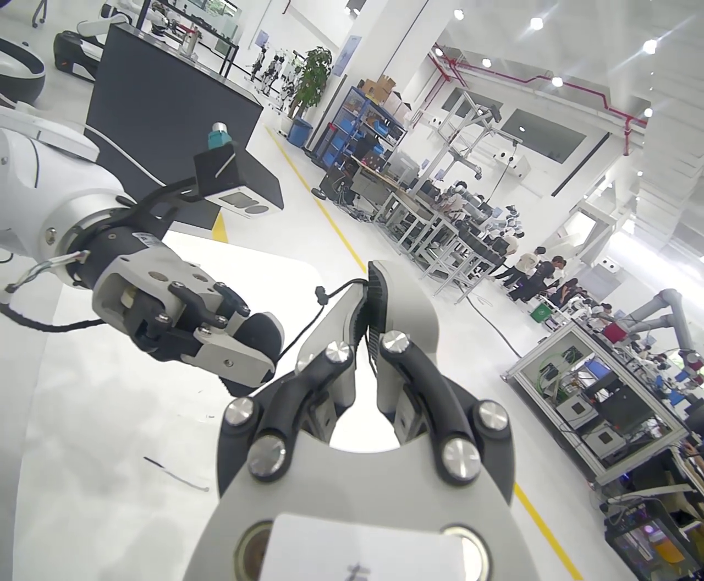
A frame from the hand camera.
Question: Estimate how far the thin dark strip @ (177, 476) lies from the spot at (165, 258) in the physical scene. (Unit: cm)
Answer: ~31 cm

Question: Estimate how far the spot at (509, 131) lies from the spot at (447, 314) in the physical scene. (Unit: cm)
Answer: ~506 cm

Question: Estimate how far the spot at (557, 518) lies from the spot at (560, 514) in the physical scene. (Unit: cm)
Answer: ~6 cm

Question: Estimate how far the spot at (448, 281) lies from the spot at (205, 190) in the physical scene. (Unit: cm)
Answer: ~389 cm

